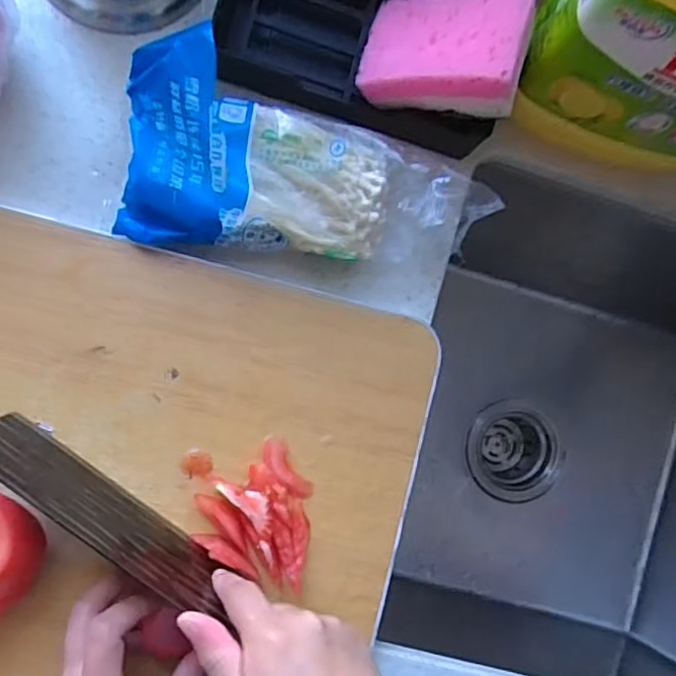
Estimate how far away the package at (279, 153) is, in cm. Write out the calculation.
Edges: (115, 214), (444, 214)
Real size: about 19.7 cm
Size in the image = 444 - 115 = 329 px
Focal length: about 640 px
Depth = focal length * real size / size in the image = 640 * 19.7 / 329 = 38.3 cm
